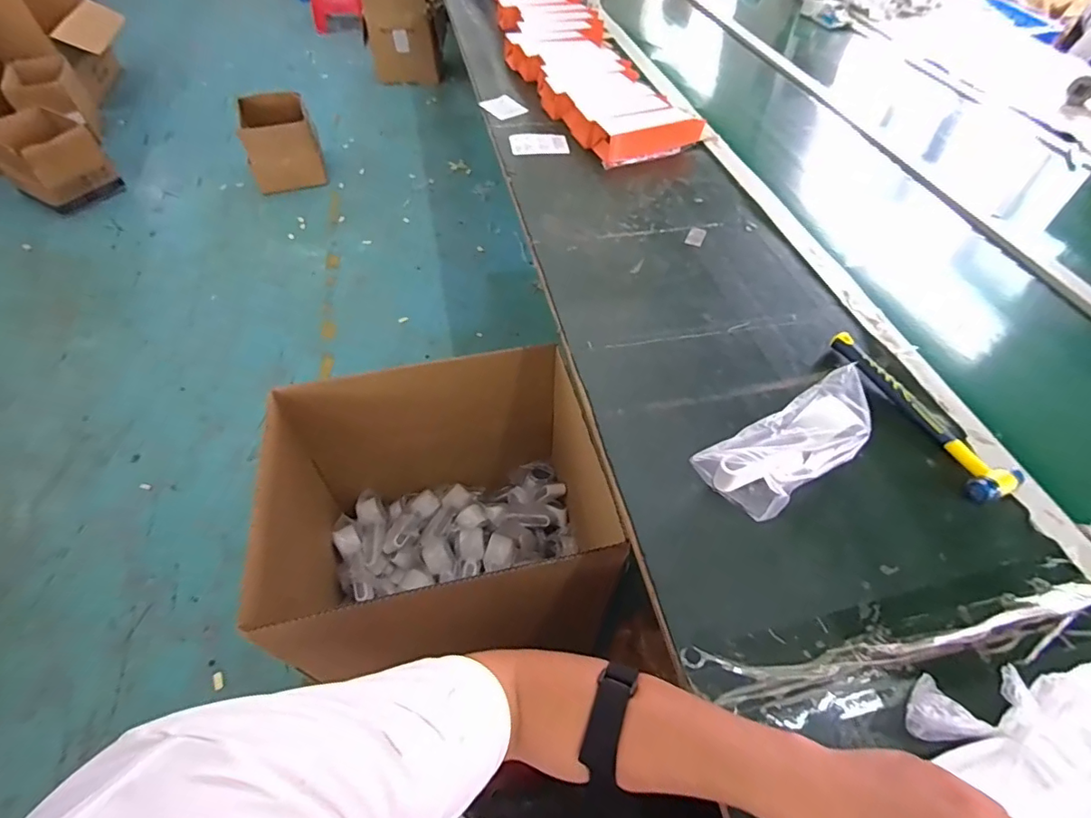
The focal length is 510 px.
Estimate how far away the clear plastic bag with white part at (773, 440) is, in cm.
53.2
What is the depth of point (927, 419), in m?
0.588
